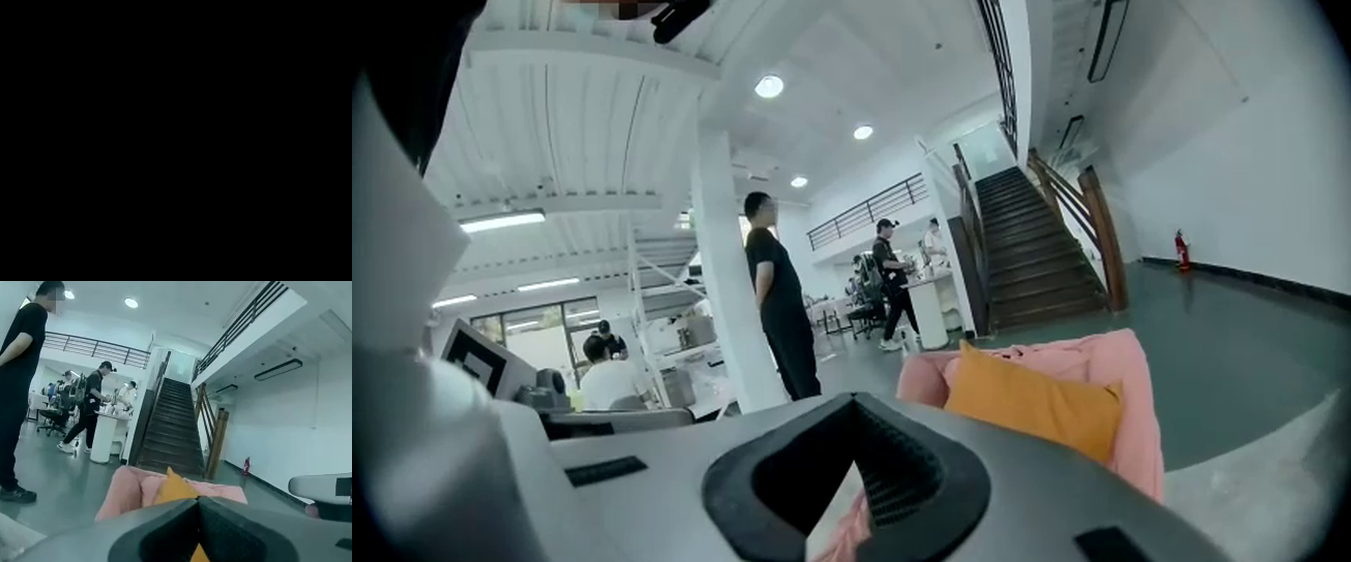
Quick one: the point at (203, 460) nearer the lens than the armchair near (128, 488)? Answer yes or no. No
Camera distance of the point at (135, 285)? Around 4.41 metres
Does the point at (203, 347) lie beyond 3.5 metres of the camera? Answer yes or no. Yes
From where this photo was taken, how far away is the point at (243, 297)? Around 4.19 metres
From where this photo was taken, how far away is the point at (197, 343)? Around 6.79 metres
